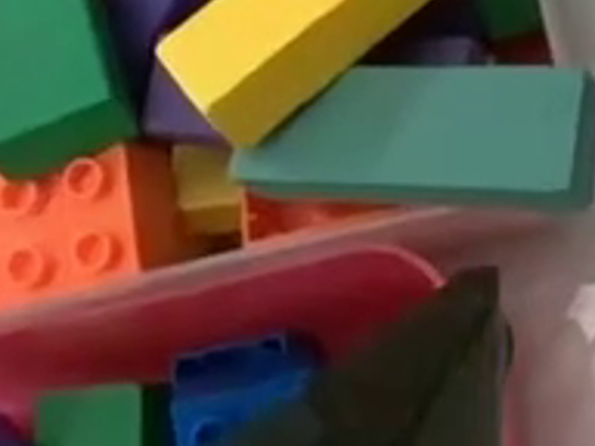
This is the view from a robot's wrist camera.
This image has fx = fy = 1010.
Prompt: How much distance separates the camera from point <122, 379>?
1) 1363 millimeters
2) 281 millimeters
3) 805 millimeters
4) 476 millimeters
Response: 2

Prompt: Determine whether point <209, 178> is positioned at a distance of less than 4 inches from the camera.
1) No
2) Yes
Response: 1

